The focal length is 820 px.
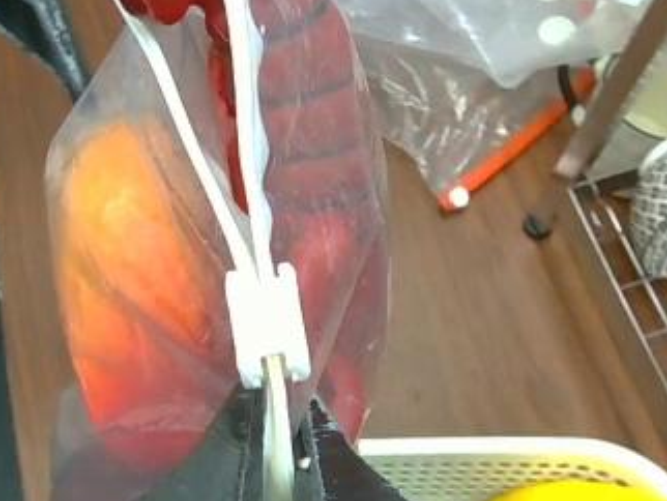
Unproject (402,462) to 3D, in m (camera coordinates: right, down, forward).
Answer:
(0.041, 0.125, 0.476)

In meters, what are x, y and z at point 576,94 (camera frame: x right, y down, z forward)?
(0.194, -0.124, 0.670)

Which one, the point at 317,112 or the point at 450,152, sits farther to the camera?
the point at 450,152

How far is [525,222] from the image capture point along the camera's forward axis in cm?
64.1

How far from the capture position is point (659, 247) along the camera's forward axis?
56.2cm

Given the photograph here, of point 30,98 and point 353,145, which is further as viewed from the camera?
point 30,98

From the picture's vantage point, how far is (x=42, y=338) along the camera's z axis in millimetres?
587

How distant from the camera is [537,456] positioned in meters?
0.473

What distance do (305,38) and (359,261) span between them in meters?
0.042

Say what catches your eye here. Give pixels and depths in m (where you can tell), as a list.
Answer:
- little white slider [266,309]: 0.108 m
- zipper [226,208]

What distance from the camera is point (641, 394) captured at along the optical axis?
58.1 centimetres

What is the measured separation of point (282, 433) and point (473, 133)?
57.8 centimetres

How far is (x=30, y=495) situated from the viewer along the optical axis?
1.753ft

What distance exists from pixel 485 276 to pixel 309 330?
50.3 centimetres

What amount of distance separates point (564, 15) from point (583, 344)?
0.829 feet

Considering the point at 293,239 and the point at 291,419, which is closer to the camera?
the point at 291,419

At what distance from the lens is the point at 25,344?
0.583 m

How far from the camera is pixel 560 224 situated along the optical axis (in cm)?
64.2
